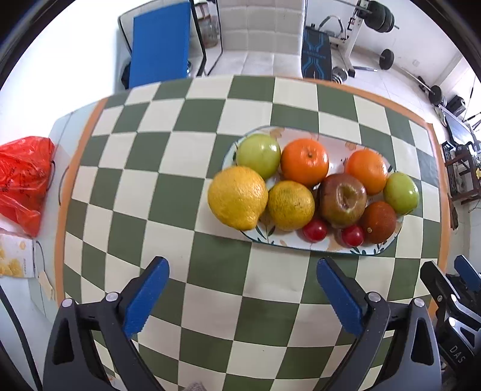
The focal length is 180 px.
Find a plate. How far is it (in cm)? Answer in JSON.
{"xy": [340, 245], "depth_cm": 20.8}
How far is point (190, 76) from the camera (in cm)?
68.7
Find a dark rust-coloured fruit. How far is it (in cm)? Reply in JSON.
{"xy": [379, 222], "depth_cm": 17.6}
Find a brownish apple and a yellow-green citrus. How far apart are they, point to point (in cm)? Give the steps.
Brownish apple: pixel (343, 199), depth ≈ 17.7 cm
Yellow-green citrus: pixel (290, 205), depth ≈ 18.1 cm
Gap in the image plane ≈ 6.0 cm
Depth gap = 18.1 − 17.7 = 0.4 cm
Total distance = √(gap in the image plane² + depth gap²) = √(6.0² + 0.4²) = 6.0 cm
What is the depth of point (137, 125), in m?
0.291
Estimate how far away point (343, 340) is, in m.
0.197
